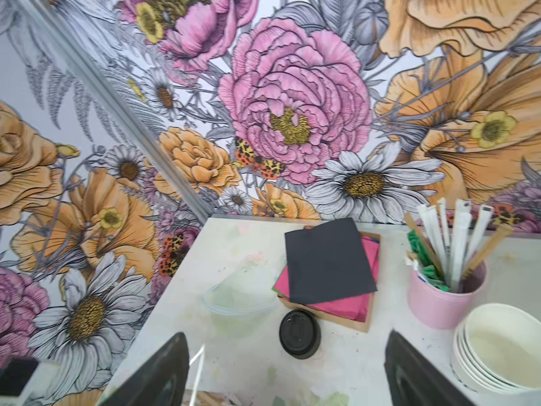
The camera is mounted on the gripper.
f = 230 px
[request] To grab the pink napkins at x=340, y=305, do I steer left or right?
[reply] Right, judging by the image.
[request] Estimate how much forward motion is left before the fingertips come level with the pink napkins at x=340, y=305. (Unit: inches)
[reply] 11.6 in ahead.
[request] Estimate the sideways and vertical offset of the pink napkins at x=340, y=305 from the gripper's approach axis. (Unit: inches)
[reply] Move the gripper 4.5 in right and 11.9 in down.
